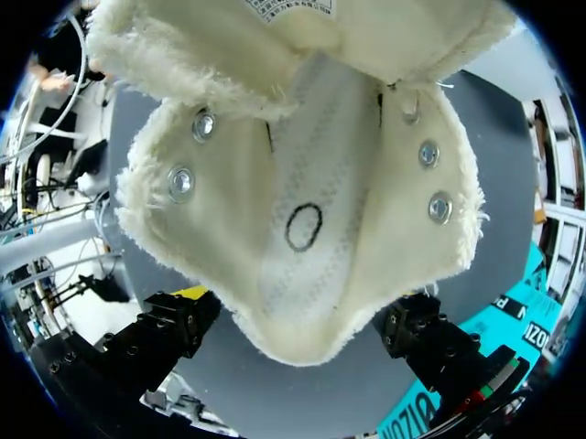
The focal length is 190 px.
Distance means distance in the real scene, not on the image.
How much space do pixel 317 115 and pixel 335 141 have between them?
0.073 ft

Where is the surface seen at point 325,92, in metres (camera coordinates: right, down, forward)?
(0.024, -0.088, 0.118)

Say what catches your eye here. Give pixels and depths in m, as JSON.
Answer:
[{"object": "shoe", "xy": [303, 210], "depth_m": 0.125}]

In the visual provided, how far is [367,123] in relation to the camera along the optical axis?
118 millimetres

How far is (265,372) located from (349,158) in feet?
0.739

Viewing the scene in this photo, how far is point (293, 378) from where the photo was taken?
16.3 cm

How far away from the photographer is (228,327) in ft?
0.491

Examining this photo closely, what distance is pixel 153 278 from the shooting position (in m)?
0.142

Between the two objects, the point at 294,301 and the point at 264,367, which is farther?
the point at 264,367

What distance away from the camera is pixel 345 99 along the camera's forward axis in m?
0.117

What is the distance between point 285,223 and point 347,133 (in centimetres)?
7.5

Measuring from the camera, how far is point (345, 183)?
124mm

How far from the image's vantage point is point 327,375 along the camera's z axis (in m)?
0.163

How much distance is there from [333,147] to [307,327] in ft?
0.405

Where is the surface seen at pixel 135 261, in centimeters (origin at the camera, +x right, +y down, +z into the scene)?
(-15.4, 4.4, 14.0)

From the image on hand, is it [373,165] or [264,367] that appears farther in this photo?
[264,367]

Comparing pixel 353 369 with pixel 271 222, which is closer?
pixel 271 222

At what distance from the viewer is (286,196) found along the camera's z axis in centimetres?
12.5
